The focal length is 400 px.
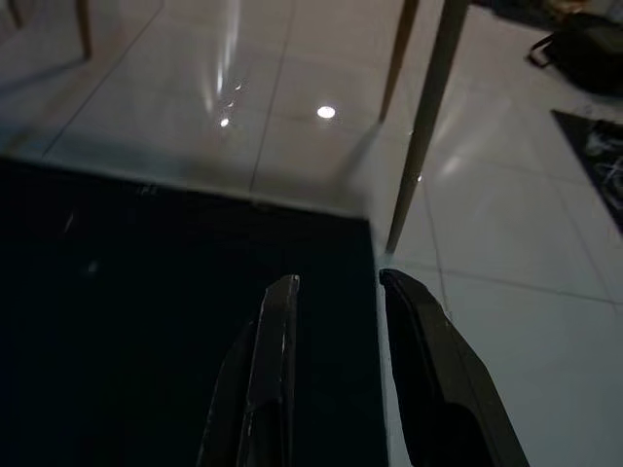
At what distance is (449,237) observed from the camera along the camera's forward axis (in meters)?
1.143

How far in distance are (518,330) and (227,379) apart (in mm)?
1091

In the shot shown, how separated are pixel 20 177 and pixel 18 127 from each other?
20.2 centimetres

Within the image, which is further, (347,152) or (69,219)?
(347,152)

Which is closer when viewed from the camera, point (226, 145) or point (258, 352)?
point (258, 352)

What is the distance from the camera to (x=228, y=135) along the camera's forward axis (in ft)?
4.024

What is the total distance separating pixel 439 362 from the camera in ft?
0.238

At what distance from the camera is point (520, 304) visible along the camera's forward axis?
1.049 meters

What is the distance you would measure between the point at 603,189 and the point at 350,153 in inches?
38.38

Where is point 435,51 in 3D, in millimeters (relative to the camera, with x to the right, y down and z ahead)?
(233, -335, 739)

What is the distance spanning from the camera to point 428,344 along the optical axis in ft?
0.248

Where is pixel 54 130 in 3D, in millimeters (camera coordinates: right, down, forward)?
(-714, -276, 1100)

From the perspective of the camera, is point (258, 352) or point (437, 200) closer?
point (258, 352)

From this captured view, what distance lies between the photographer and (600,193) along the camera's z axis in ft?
4.732

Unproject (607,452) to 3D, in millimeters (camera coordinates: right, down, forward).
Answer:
(639, 481, 856)

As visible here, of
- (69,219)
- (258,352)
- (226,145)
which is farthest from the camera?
(226,145)

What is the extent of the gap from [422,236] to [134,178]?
801 mm

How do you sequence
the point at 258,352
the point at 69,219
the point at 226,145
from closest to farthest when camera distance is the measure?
the point at 258,352 < the point at 69,219 < the point at 226,145

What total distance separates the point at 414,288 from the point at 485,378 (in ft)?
0.087

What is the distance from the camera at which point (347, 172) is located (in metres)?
1.229

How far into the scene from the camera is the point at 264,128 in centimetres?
128.1

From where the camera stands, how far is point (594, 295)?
3.684ft

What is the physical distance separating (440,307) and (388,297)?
0.016 metres
